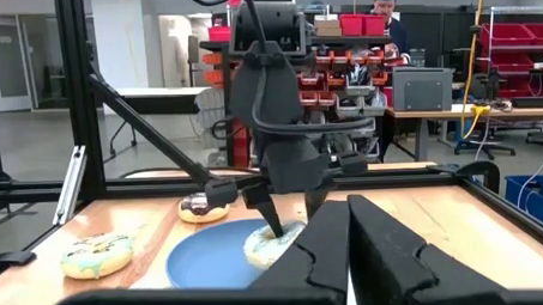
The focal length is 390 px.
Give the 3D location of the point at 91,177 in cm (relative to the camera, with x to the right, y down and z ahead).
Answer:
(-33.5, 4.7, 76.2)

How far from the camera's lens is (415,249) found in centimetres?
7.0

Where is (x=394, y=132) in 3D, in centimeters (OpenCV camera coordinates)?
(75.4, -12.4, 230.5)

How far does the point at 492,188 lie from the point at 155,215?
0.65 m

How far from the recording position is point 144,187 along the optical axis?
2.593ft

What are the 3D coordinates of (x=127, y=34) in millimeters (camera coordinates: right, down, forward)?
(-1739, -1448, 4860)

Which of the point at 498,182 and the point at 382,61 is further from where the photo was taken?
the point at 382,61

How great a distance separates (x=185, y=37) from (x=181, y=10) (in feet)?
1.13

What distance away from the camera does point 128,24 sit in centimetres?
484.5

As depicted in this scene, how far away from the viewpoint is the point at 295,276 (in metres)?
0.06

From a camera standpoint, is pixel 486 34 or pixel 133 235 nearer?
pixel 133 235

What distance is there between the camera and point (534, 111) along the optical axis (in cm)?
223.5

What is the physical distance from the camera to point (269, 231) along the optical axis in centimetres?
47.0

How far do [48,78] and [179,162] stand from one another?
4.82 m

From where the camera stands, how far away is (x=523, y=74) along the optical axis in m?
3.26

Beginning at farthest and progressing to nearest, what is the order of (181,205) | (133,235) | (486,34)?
(486,34) > (181,205) > (133,235)

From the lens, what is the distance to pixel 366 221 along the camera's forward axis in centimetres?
8.5

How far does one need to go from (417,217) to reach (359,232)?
584 millimetres

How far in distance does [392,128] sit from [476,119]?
0.49 m

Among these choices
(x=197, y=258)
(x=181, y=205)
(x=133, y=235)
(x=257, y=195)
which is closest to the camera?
(x=257, y=195)

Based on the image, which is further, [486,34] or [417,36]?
[417,36]

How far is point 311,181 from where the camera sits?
1.236ft

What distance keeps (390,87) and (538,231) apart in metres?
1.80
